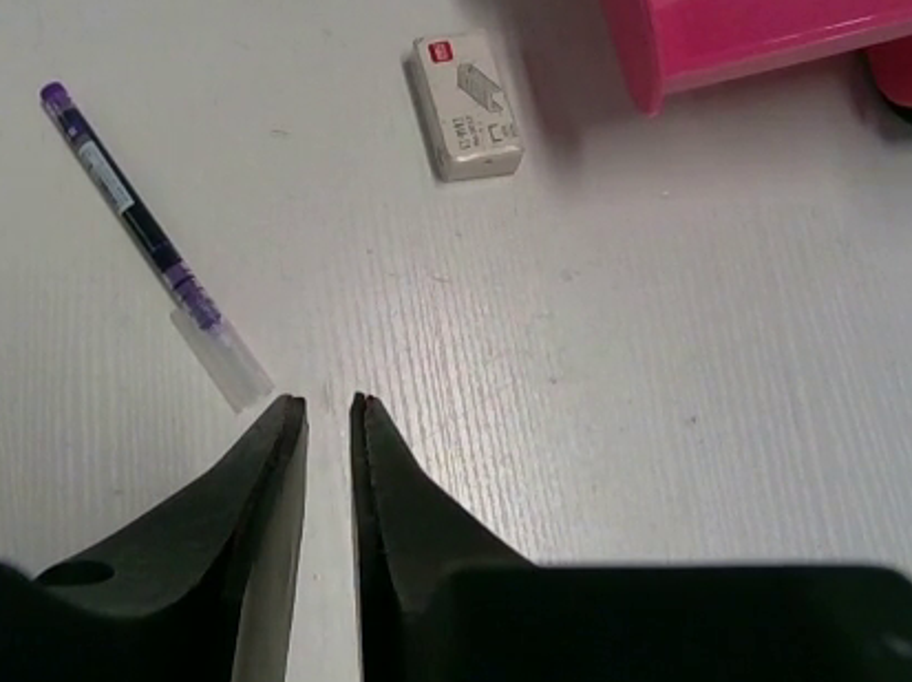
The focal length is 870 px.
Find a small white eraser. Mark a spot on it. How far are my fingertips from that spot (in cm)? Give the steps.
Where the fingertips would meet: pixel (328, 418), depth ≈ 14.9 cm
Small white eraser: pixel (464, 104), depth ≈ 32.4 cm
Ahead = object depth − fingertip depth = 32.4 − 14.9 = 17.5 cm
Right of the fingertips ≈ 4.4 cm
Down from the fingertips ≈ -9.8 cm
Total distance = √(ahead² + right² + down²) = √(17.5² + 4.4² + (-9.8)²) = 20.5 cm
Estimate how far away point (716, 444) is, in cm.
31.6
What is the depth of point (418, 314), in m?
0.318
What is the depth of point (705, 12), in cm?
30.6
